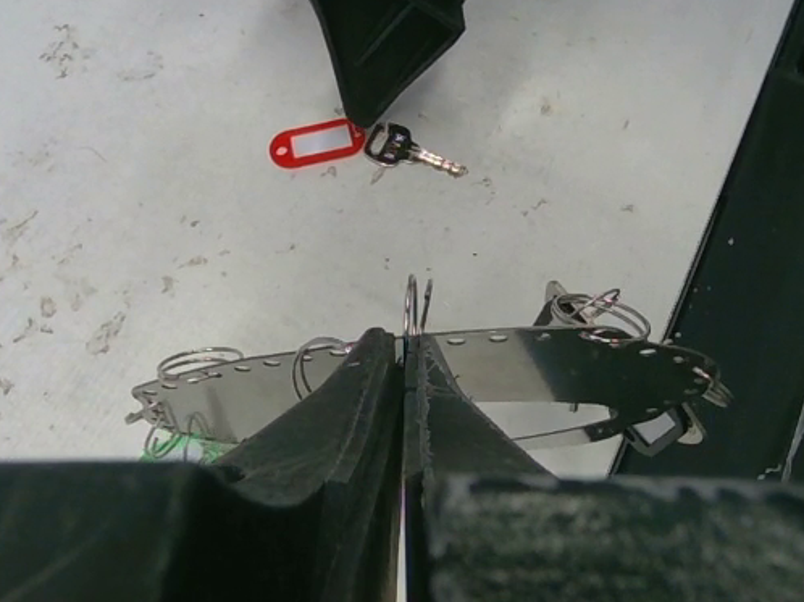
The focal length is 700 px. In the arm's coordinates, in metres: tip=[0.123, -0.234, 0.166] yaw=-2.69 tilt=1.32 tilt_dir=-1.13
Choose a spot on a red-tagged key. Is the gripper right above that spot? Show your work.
Red-tagged key: pixel (323, 142)
Where the gripper would land: (407, 464)
Error right in the picture: about -0.047 m
Error up in the picture: about 0.160 m
Picture right, in the arm's axes = (cos(yaw), sin(yaw)) = (cos(-2.69), sin(-2.69)) = (-0.900, -0.436)
Picture up, in the arm's axes = (-sin(yaw), cos(yaw)) = (0.436, -0.900)
Move = error right * picture right + error up * picture up = -0.047 * (-0.900, -0.436) + 0.160 * (0.436, -0.900) = (0.112, -0.124) m
Target = tip + move = (0.123, -0.234) + (0.112, -0.124) = (0.235, -0.358) m
Length of the move = sqrt(0.112^2 + (-0.124)^2) = 0.167 m
Lined up (within 0.02 m)? 0.167 >= 0.02, so no
